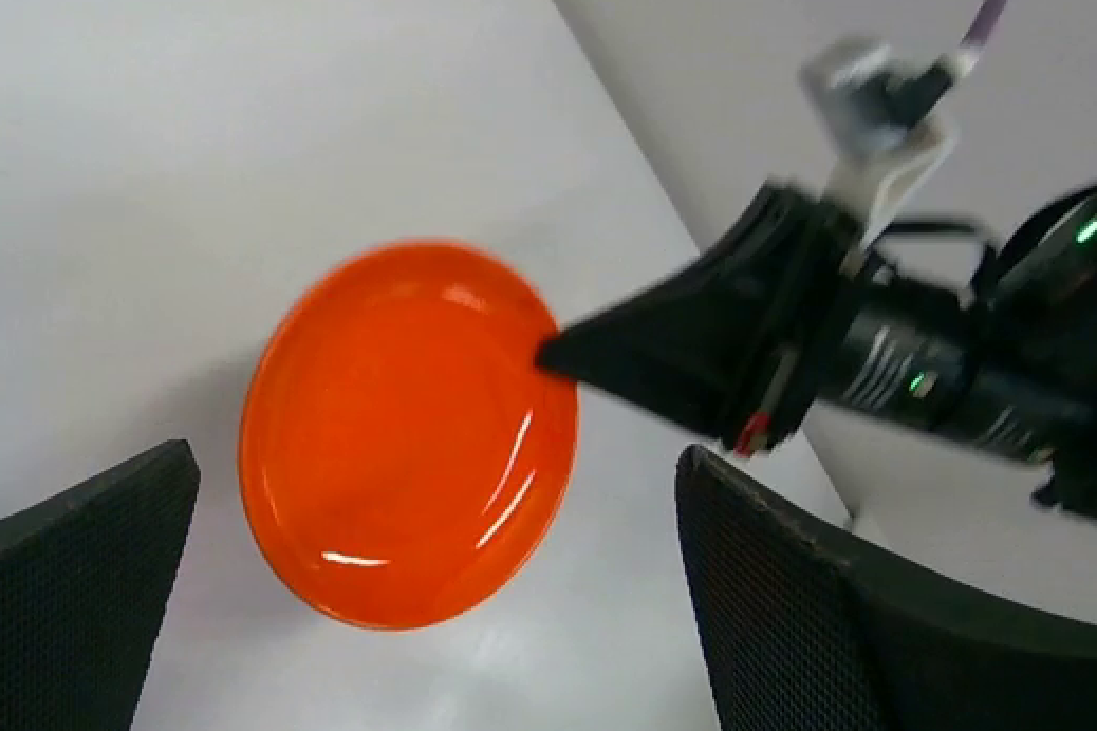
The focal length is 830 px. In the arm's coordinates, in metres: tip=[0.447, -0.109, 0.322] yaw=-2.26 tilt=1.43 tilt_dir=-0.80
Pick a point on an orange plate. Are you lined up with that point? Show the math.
Orange plate: at (408, 442)
Spot straight below the gripper: (25, 668)
Offset right in the image ≈ 0.087 m
Offset up in the image ≈ 0.075 m
Image right, in the arm's axes = (cos(yaw), sin(yaw)) = (cos(-2.26), sin(-2.26)) = (-0.636, -0.772)
Image up, in the arm's axes = (-sin(yaw), cos(yaw)) = (0.772, -0.636)
Move = offset right × image right + offset up × image up = 0.087 × (-0.636, -0.772) + 0.075 × (0.772, -0.636) = (0.003, -0.115) m
New position = tip + move = (0.447, -0.109) + (0.003, -0.115) = (0.450, -0.224) m
Distance to move = √(0.003² + (-0.115)²) = 0.115 m
Lined up (within 0.02 m)? 0.115 ≥ 0.02, so no
